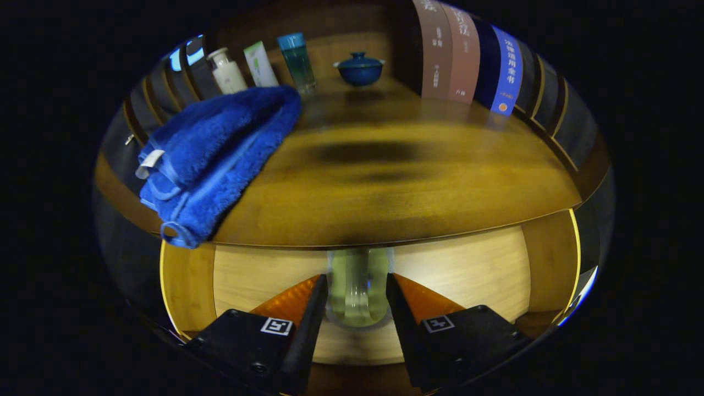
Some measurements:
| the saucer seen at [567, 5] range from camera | saucer not visible |
| wooden countertop position in the image | [396, 181] |
| depth at the surface at [386, 185] | 113 mm |
| folded blue towel position in the image | [215, 154] |
| the open drawer seen at [468, 269] camera distance | 189 mm |
